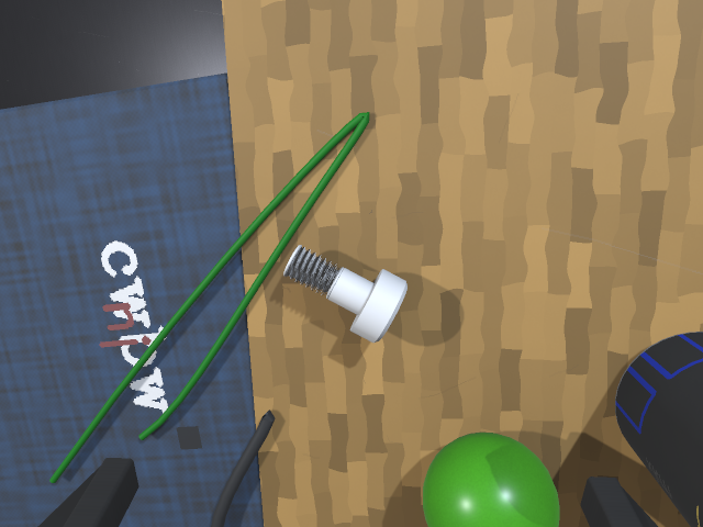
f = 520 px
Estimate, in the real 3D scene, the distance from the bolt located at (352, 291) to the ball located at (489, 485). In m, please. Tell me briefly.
My estimate is 0.093 metres.
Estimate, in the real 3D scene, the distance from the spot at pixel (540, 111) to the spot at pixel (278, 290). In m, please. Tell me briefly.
My estimate is 0.140 metres.
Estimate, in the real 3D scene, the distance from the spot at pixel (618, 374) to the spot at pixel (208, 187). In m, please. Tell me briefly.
My estimate is 0.207 metres.
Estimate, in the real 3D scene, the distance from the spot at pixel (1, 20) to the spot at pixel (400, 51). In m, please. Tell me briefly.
My estimate is 1.178 metres.
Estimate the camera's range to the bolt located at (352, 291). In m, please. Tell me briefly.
Its depth is about 0.219 metres.
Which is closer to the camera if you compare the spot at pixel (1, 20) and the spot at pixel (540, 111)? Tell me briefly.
The spot at pixel (540, 111) is closest.
